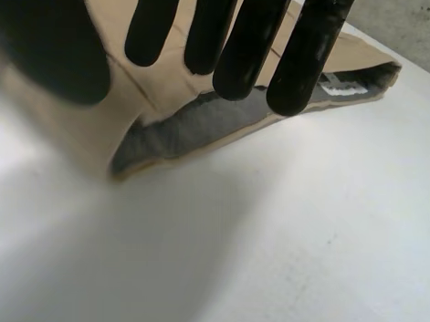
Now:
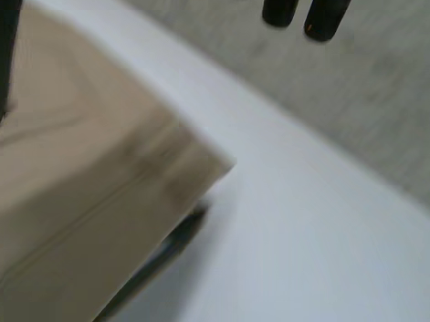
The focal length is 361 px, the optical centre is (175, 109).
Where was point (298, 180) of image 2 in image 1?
out of view
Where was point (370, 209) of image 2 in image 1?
out of view
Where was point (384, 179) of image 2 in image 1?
out of view
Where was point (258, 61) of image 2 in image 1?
[423, 29]
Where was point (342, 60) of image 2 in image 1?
out of view
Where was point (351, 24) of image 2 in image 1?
out of view
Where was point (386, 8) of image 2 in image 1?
out of view
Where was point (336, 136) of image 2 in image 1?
out of view
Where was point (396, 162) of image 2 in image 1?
out of view
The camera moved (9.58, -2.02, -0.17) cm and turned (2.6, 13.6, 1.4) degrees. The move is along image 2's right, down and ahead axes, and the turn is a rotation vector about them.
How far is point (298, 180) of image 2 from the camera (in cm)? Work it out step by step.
In image 1: out of view, so can't triangulate
Estimated depth ≈ 49.1 cm
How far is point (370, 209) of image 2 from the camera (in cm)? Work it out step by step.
In image 1: out of view, so can't triangulate
Estimated depth ≈ 51.9 cm
